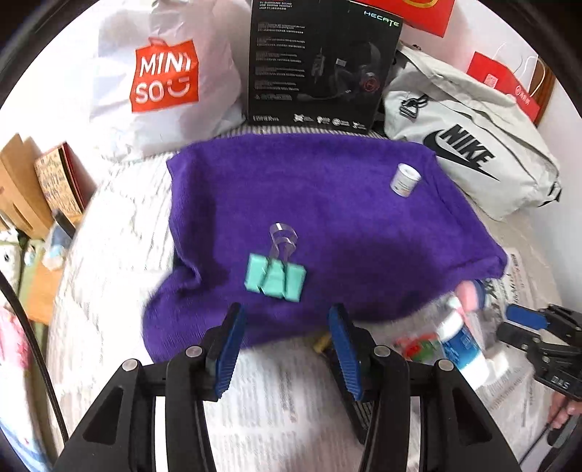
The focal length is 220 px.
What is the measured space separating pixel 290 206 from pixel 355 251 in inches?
3.02

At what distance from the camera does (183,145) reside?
26.1 centimetres

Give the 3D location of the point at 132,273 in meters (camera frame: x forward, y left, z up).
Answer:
(0.168, 0.142, -0.020)

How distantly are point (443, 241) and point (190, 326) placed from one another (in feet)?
0.876

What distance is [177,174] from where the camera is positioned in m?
0.199

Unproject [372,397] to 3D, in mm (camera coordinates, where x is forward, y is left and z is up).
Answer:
(61, -29, -50)

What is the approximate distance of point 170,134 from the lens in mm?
232

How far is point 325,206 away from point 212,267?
126 mm

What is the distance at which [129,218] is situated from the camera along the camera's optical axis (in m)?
0.203

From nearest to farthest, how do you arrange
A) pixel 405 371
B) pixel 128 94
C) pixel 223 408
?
1. pixel 405 371
2. pixel 223 408
3. pixel 128 94

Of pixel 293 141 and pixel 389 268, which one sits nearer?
pixel 389 268

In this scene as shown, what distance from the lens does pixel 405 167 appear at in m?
0.234

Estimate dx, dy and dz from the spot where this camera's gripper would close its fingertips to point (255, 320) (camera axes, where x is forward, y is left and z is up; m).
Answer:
(0.024, 0.023, -0.015)

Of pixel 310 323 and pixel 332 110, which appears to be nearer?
pixel 310 323

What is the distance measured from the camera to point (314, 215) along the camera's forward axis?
0.705 feet

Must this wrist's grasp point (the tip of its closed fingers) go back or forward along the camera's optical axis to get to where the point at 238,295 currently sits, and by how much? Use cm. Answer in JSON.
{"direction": "forward", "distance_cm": 3.4}

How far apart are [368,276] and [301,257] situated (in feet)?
0.200

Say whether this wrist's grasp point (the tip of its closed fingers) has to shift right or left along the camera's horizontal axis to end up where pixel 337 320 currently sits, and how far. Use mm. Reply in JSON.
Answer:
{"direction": "right", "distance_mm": 23}

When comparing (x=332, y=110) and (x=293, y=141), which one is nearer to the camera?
(x=293, y=141)

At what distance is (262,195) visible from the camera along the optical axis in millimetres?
225

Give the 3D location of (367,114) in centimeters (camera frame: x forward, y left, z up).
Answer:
(30.2, -13.1, 22.7)

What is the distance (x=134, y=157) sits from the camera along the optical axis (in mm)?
246

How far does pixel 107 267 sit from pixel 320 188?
0.242 metres

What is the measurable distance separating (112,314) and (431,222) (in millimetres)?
354

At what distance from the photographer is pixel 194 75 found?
0.548 ft

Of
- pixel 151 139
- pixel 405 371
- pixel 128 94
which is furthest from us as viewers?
pixel 151 139

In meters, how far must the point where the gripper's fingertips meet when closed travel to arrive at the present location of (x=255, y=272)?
0.045
